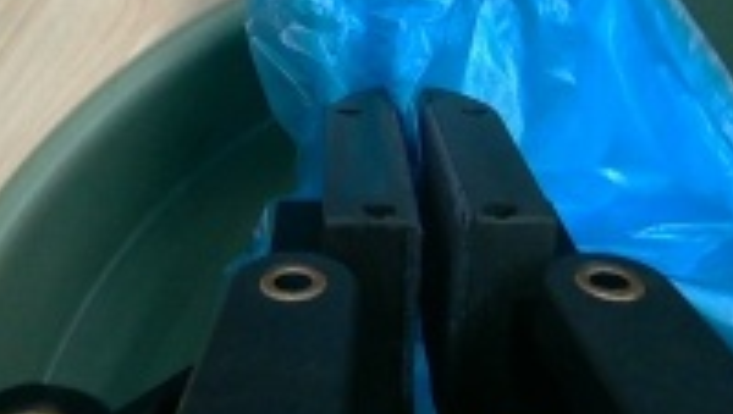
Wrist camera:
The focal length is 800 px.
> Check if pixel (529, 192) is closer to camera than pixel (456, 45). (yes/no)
Yes
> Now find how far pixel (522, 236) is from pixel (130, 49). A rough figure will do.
Approx. 335 millimeters
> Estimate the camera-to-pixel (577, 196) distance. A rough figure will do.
Approx. 110 millimeters
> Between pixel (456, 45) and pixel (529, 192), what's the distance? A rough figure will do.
Approx. 48 millimeters
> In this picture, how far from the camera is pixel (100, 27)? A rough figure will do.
Approx. 381 millimeters
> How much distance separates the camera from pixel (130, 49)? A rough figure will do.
Approx. 376 millimeters
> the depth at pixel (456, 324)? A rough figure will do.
Approx. 82 millimeters
